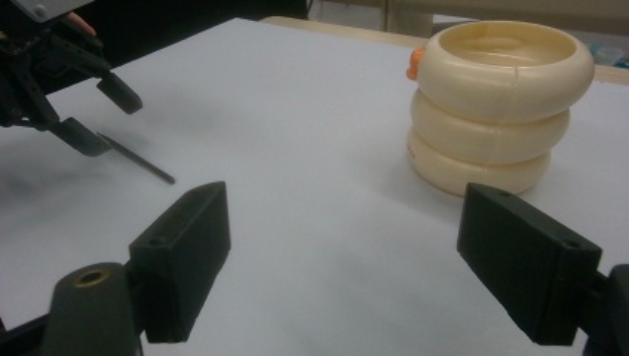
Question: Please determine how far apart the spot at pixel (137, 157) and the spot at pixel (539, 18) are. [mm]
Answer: 1535 mm

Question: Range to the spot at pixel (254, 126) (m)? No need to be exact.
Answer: 0.34 m

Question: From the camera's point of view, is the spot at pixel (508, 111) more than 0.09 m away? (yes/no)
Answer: Yes

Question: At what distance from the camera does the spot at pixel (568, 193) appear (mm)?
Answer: 235 mm

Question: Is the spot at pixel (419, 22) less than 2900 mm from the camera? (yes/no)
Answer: Yes

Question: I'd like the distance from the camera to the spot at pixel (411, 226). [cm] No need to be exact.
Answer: 23 cm

